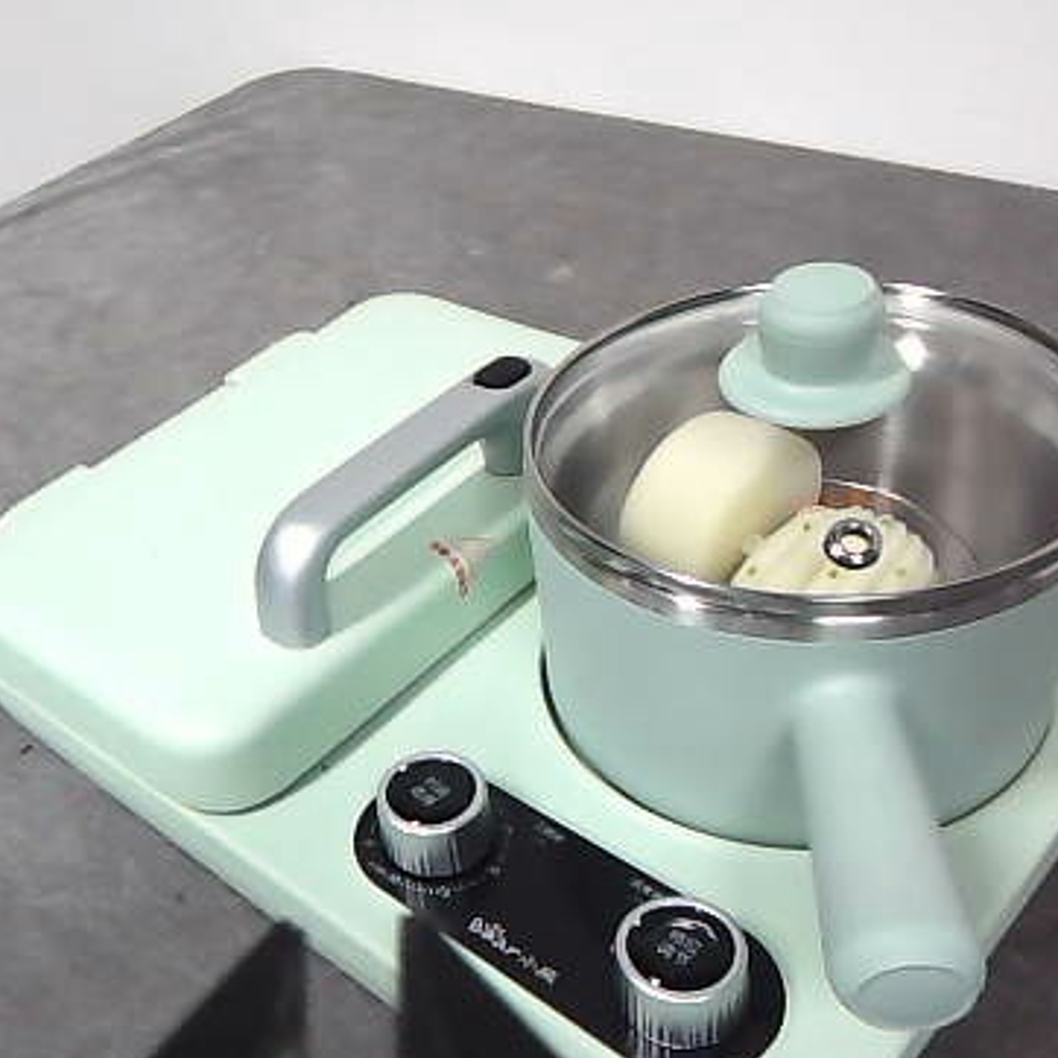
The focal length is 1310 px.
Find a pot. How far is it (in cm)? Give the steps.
Location: (825, 723)
Edge pixels: (533, 552), (1053, 698)
Apparent size = sqrt((1053 - 533)^2 + (698 - 552)^2) = 540 px
Actual size: about 14.6 cm
Depth = focal length * actual size / apparent size = 1310 * 14.6 / 540 = 35.4 cm
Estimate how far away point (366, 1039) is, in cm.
41.0
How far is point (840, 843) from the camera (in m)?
0.296
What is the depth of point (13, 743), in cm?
53.3
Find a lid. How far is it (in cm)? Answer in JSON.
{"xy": [960, 431], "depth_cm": 38.6}
